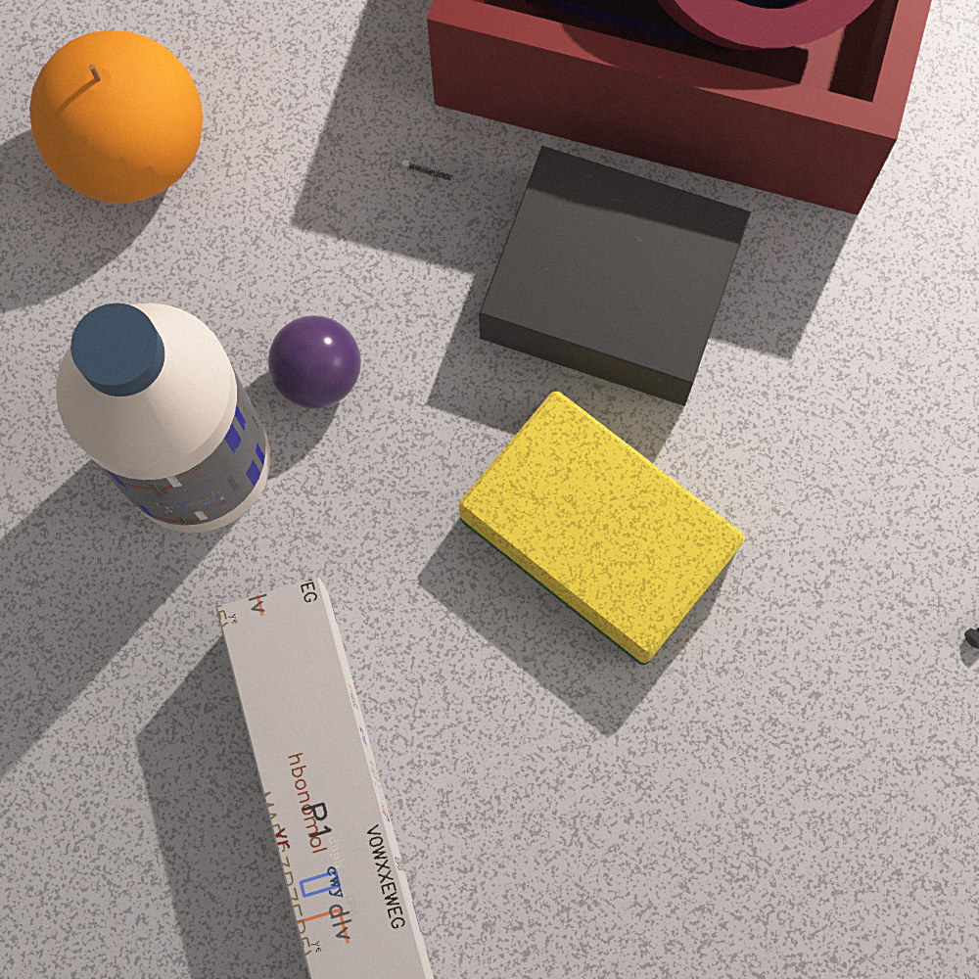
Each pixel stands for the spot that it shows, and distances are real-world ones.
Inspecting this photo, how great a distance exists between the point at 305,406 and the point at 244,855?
189 mm

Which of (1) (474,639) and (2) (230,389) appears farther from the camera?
(1) (474,639)

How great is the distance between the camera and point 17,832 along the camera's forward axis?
26.08 inches

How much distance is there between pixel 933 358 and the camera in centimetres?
70.9

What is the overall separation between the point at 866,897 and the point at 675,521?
171 mm

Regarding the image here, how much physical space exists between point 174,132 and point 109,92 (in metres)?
0.032

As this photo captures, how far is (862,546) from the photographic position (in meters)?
0.689

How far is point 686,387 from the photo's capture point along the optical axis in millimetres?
680

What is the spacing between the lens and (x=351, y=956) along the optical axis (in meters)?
0.610

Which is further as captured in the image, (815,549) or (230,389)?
(815,549)

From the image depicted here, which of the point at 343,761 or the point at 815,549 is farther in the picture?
the point at 815,549

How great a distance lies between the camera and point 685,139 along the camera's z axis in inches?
27.75

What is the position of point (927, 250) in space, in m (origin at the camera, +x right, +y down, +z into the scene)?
(0.197, -0.108, 0.722)

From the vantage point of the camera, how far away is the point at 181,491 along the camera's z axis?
62.8 cm

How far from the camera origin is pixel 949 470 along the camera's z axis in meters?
0.696

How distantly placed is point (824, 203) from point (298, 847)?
364mm

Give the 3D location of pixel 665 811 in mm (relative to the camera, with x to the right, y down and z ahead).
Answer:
(72, 132, 662)
